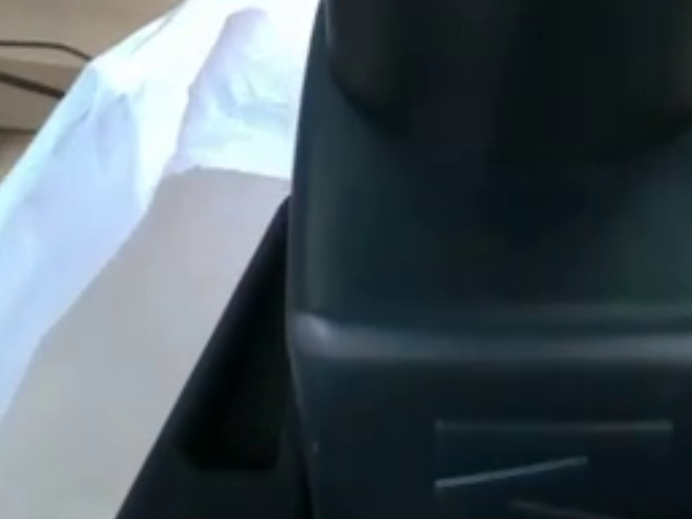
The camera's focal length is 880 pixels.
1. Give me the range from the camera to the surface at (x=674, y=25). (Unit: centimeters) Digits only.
6.1
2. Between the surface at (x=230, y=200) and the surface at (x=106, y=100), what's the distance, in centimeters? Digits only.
6.0
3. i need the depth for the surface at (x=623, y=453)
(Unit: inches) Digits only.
2.5
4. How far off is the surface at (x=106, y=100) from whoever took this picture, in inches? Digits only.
10.5
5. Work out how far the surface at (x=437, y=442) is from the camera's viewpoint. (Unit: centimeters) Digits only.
6.3
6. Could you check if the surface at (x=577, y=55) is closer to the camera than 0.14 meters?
Yes.
